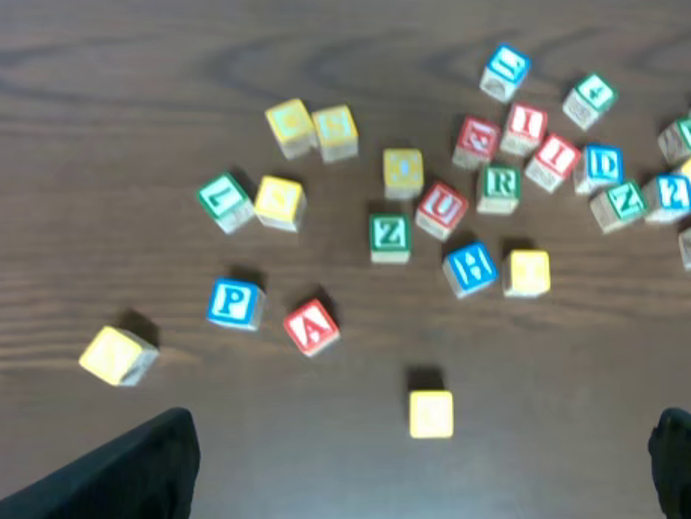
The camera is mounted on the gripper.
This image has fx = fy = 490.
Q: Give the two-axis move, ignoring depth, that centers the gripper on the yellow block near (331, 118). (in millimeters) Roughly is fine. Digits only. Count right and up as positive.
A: [-71, 3]
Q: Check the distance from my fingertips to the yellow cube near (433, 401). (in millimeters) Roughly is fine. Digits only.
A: 259
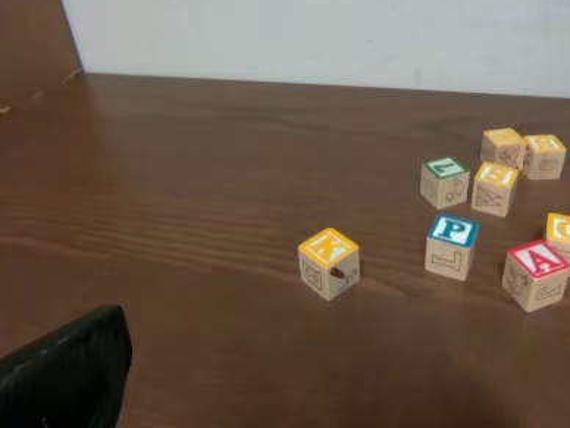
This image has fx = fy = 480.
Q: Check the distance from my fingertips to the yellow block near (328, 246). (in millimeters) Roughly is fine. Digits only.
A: 225
